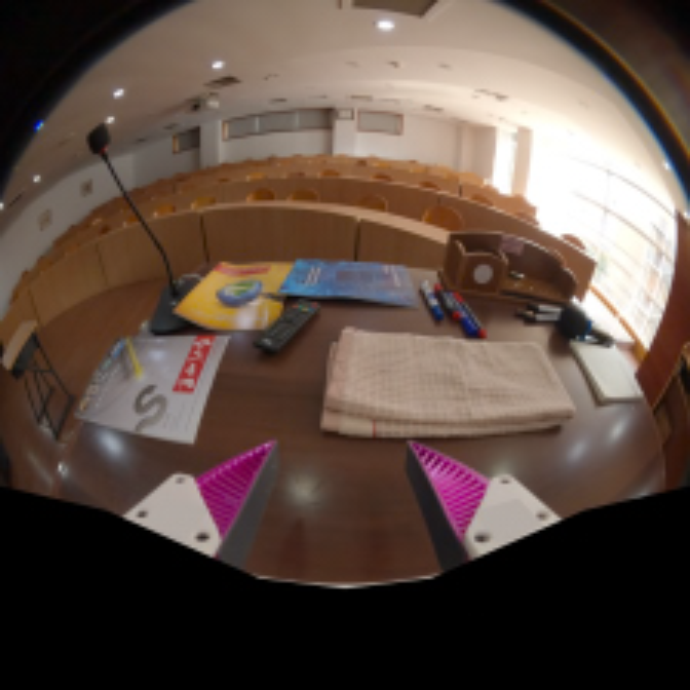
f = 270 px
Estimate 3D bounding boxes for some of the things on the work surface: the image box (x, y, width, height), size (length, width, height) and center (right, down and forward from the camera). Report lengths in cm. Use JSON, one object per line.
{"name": "beige folded towel", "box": [320, 330, 256, 107], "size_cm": [37.5, 18.0, 2.7], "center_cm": [16.6, 4.8, 35.9]}

